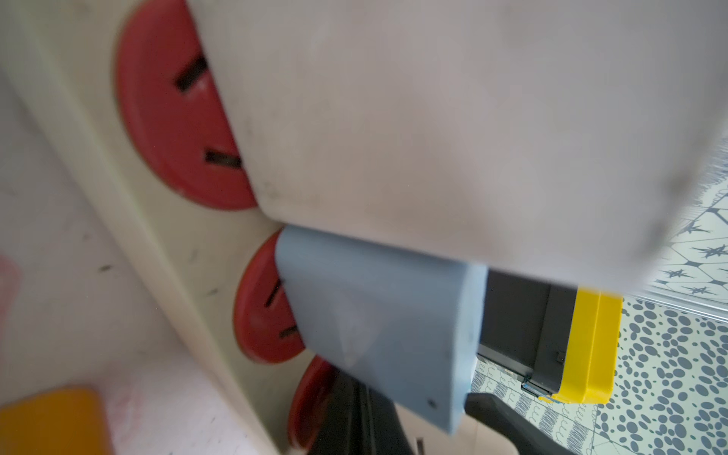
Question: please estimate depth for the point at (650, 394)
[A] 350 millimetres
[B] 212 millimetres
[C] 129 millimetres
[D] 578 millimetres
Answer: D

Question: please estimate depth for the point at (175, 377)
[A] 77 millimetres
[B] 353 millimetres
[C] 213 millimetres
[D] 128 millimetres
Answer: A

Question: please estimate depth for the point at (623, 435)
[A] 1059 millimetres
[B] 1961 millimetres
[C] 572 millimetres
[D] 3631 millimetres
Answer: C

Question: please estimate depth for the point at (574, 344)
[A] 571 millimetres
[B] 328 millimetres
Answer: B

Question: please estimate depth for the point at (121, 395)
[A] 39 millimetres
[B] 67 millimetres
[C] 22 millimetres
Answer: B

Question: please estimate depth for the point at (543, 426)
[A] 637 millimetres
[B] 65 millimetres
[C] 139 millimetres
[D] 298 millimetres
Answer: A

